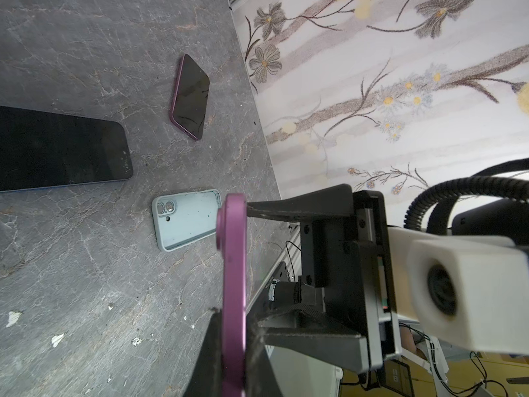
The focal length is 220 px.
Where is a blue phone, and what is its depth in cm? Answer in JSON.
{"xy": [36, 146], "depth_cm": 20.9}
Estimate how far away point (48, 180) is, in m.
0.212
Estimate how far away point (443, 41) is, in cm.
50.4
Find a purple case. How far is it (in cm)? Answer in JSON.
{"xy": [234, 265], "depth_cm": 7.4}
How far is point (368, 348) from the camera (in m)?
0.132
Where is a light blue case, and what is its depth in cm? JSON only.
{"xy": [184, 220], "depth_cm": 35.5}
